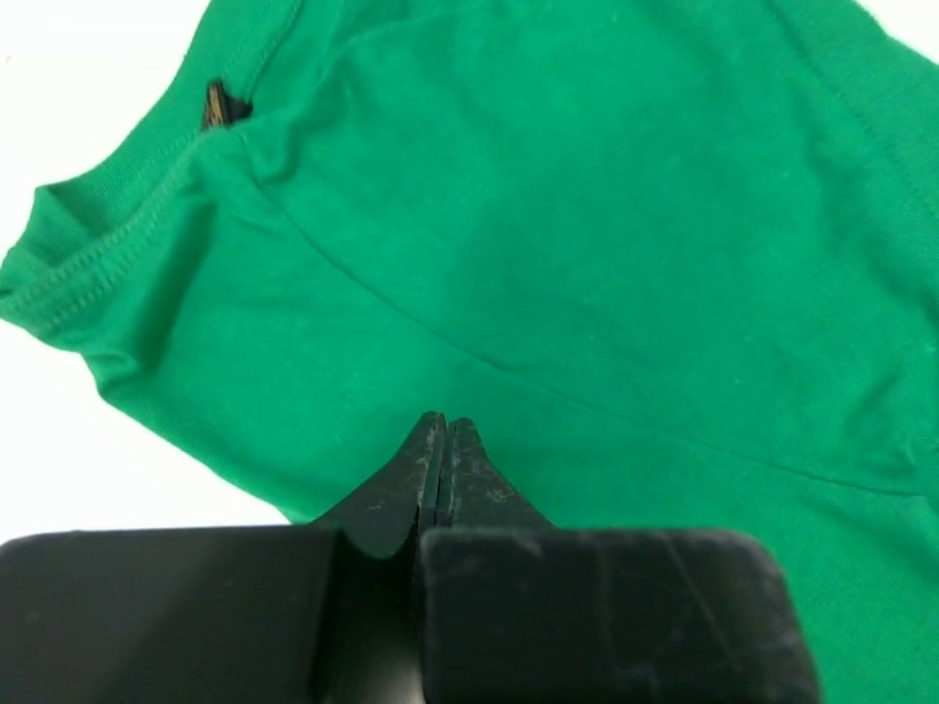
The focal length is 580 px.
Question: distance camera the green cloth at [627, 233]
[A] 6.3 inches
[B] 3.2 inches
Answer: A

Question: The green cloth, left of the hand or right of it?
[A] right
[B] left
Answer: A

